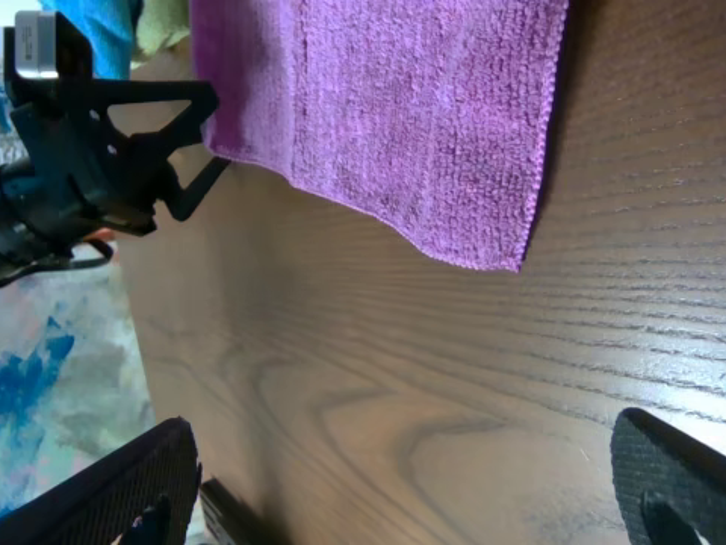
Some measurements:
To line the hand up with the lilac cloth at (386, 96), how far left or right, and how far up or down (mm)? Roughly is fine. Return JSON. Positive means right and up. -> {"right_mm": -4, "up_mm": 51}
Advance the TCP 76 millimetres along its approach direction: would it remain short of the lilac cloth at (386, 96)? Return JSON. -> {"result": true}
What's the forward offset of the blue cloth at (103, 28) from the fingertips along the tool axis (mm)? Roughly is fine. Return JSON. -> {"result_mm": 358}
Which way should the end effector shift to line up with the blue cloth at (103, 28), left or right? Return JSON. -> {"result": "left"}
